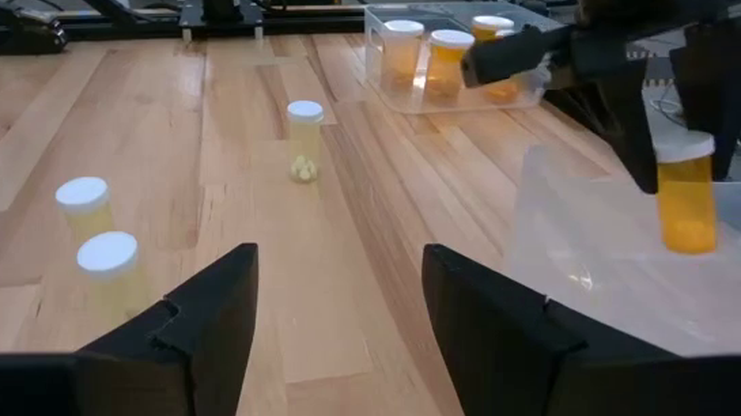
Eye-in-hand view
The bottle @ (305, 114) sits 0.230 m from the gripper's fingertips.
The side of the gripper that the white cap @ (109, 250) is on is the left.
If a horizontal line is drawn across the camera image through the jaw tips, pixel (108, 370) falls below it.
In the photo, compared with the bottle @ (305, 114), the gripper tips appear lower.
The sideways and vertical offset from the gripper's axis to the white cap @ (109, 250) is 0.103 m to the left and 0.046 m down.
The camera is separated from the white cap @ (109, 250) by 0.205 m.
